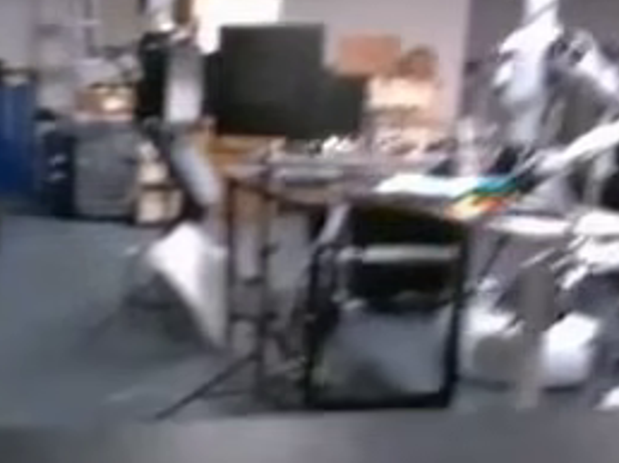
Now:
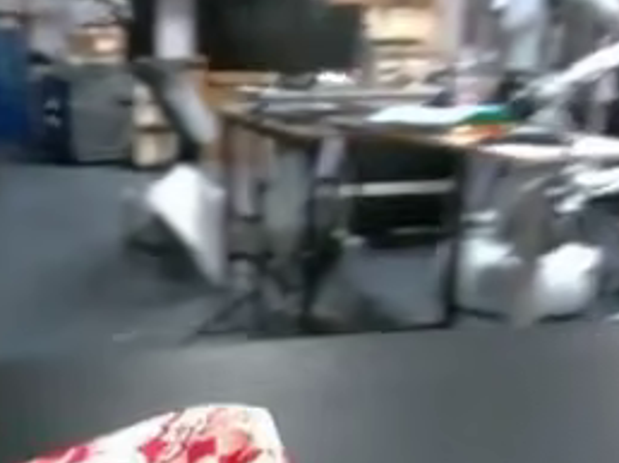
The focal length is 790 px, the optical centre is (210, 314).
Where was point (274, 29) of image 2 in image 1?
[282, 97]
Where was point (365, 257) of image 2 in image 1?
[366, 321]
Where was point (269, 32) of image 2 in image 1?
[278, 99]
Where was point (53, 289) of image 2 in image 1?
[54, 343]
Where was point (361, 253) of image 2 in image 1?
[361, 316]
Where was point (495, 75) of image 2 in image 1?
[496, 148]
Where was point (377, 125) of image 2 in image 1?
[382, 195]
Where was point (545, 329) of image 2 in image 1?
[551, 410]
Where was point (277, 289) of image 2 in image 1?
[278, 352]
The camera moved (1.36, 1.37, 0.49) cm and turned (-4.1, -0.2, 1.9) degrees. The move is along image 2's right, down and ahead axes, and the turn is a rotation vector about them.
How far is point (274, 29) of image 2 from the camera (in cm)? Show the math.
In image 1: (282, 97)
Lens distortion: small
Without the rotation = (282, 97) rotated by (4.1, 0.2, -1.9) degrees = (278, 32)
Disparity in x = 278 - 274 = 4 px, too small to triangulate
Depth by eye ≈ 217.4 cm
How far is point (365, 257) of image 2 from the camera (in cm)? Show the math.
In image 1: (366, 321)
Lens distortion: small
Without the rotation = (366, 321) rotated by (4.1, 0.2, -1.9) degrees = (368, 259)
Disparity in x = 368 - 365 = 3 px, too small to triangulate
Depth by eye ≈ 380.7 cm
